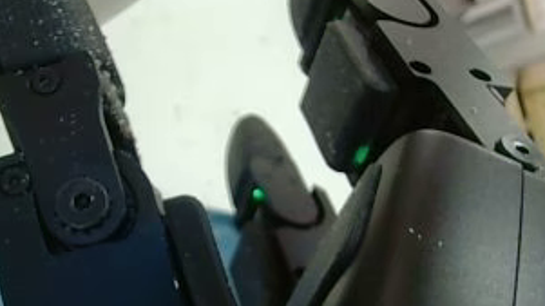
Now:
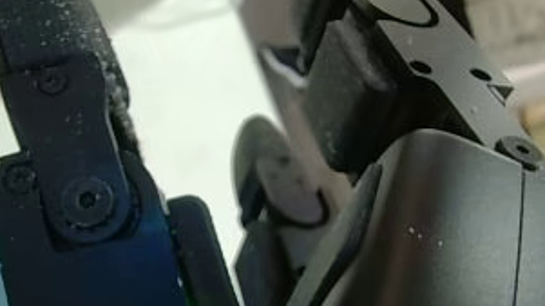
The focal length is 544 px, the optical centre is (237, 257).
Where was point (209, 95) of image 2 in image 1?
[246, 49]
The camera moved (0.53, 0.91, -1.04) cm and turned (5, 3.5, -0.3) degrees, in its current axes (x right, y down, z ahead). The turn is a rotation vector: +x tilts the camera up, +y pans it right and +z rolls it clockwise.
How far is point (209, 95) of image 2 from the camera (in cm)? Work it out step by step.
In image 1: (246, 49)
Lens distortion: small
With the camera's turn undone = (246, 49) rotated by (-5, -3.5, 0.3) degrees = (214, 102)
Disparity in y = 102 - 95 = 7 px, too small to triangulate
Depth ~ 48.8 cm
